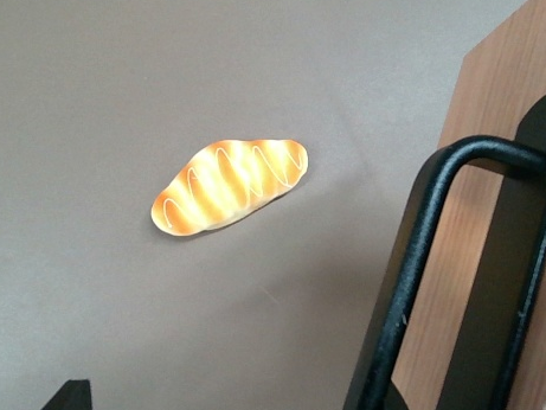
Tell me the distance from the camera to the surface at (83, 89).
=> I'd say 0.389 m.
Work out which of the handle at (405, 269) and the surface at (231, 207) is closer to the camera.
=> The handle at (405, 269) is in front.
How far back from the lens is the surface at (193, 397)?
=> Around 0.371 m.
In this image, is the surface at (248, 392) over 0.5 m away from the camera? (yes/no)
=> No.
